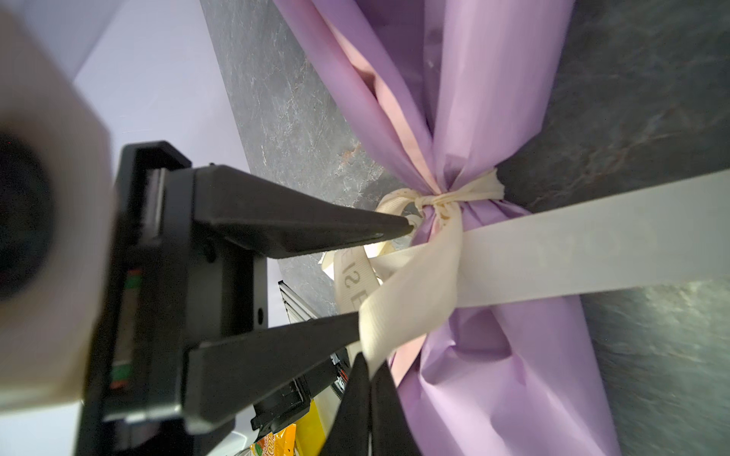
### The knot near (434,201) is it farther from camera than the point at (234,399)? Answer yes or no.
Yes

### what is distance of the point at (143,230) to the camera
That's 8.5cm.

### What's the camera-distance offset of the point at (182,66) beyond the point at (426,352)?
44.6cm more distance.

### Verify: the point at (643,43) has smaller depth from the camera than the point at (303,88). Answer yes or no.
Yes

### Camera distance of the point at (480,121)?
It's about 7.5cm away.

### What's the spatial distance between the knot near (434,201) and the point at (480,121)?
It's about 4.1cm.

